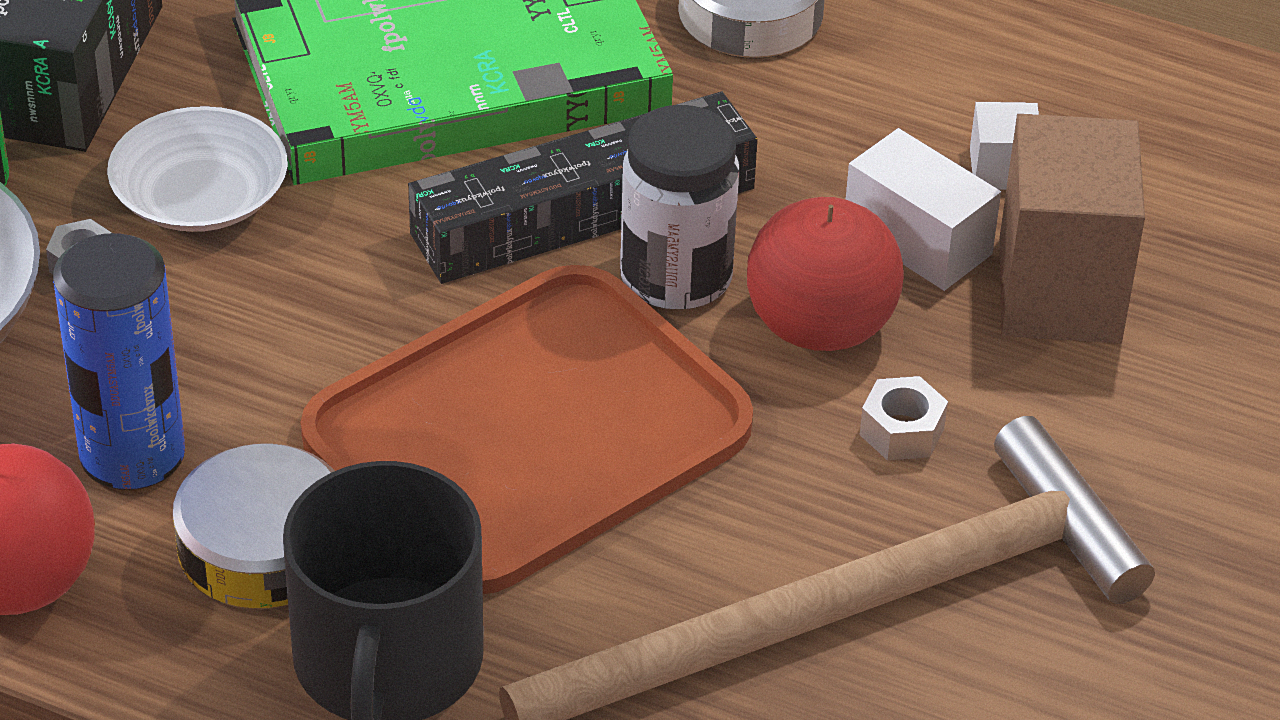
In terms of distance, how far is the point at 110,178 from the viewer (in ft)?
5.714

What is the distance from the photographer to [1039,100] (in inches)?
72.52

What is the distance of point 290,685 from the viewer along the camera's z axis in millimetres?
1527

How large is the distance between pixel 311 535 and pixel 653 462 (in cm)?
19.9

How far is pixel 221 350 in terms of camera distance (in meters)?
1.684

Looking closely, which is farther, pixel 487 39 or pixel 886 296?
pixel 487 39

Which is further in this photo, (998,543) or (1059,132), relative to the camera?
(1059,132)

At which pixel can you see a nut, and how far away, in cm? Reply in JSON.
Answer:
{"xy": [906, 403], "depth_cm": 165.6}

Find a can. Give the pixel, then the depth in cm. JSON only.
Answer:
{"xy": [241, 521], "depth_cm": 155.3}

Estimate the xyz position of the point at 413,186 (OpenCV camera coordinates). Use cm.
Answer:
(-12.1, -9.3, 172.0)

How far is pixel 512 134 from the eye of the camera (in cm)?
180.1

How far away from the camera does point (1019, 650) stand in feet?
5.096

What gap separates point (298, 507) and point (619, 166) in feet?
1.089

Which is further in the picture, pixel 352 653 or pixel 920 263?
pixel 920 263

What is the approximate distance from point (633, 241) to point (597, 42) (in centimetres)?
18.4

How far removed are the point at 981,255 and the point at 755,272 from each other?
14.7 cm

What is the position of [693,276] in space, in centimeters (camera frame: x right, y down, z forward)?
(2.8, -4.4, 169.0)

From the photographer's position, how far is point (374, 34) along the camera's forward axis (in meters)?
1.826

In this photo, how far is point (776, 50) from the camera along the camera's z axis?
73.05 inches
